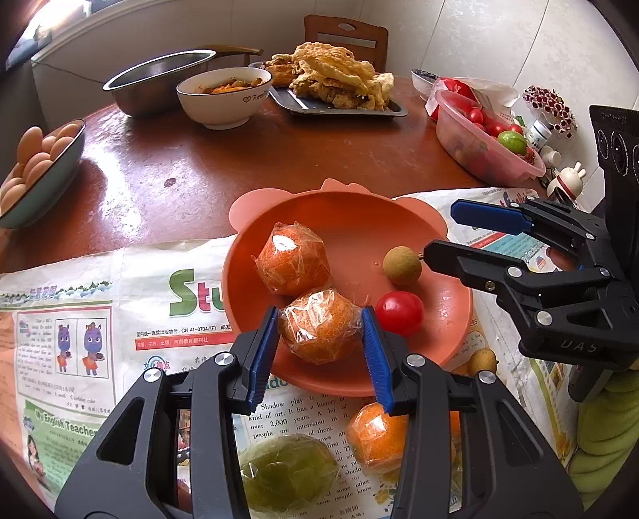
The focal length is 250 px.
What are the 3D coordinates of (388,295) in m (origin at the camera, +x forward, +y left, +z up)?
(0.140, -0.041, -0.023)

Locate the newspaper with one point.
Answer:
(100, 319)

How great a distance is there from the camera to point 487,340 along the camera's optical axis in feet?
0.505

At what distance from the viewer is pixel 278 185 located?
207mm

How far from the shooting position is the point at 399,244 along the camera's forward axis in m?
0.179

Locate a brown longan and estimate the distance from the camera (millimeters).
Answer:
[402,266], 151 millimeters

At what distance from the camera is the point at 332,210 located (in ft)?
0.574

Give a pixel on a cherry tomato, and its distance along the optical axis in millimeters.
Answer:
[399, 313], 130 millimeters

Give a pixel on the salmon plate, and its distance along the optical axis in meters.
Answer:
(360,224), 0.180 meters

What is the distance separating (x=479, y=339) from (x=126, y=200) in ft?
1.067

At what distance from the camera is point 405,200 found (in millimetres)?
184

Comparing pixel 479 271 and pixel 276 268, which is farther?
pixel 276 268

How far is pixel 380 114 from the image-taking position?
291 millimetres

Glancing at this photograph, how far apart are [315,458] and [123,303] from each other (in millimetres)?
146

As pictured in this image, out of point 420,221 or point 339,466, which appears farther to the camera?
point 420,221

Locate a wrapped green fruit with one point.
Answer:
(288, 471)

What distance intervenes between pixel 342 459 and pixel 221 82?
40.3 cm

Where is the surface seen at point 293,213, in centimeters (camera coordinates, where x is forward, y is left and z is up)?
(16.4, 1.7, 2.8)

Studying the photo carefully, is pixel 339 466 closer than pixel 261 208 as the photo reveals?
Yes

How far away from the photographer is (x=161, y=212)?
0.562 feet

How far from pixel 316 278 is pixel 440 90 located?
35.7cm

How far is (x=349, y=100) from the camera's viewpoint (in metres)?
0.298
